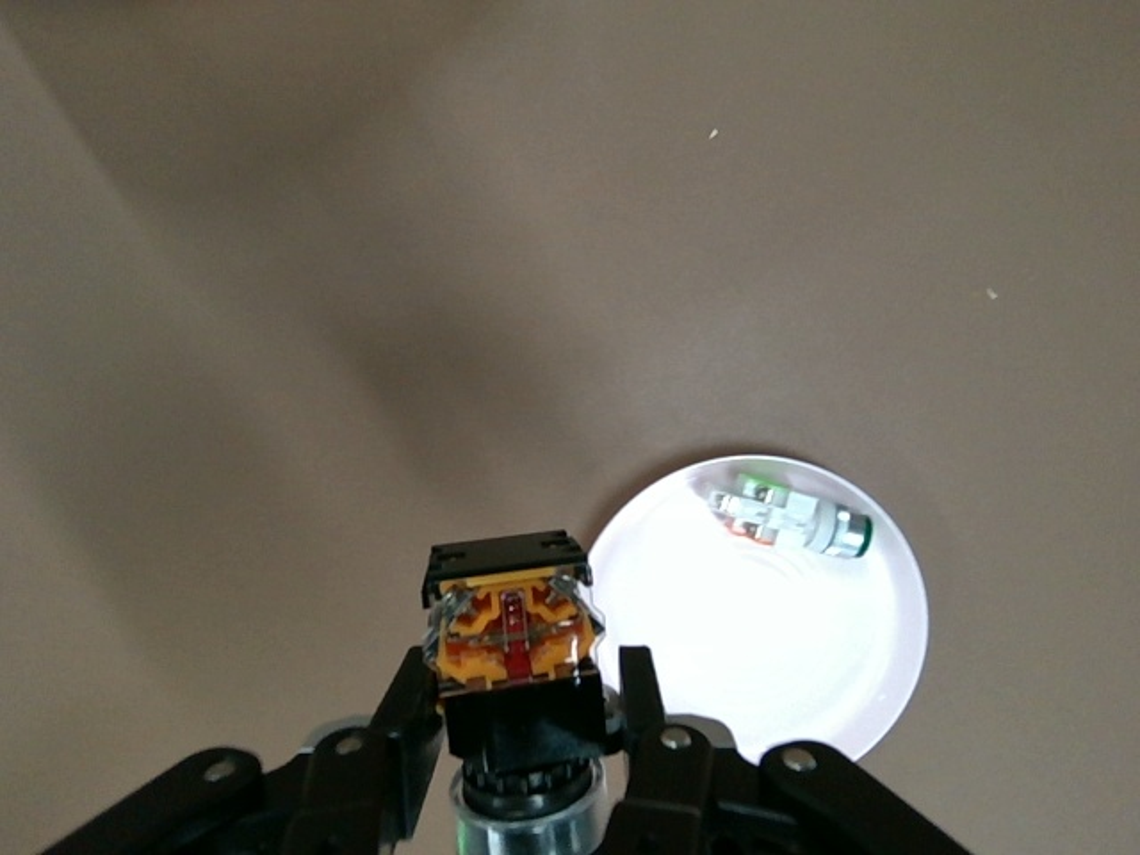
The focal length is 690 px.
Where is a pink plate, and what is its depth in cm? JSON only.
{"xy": [784, 668], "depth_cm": 37.1}
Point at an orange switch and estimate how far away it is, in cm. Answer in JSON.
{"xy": [513, 627], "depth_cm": 12.7}
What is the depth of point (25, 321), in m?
0.38
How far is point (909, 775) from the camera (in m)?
0.38
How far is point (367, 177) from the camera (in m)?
0.36
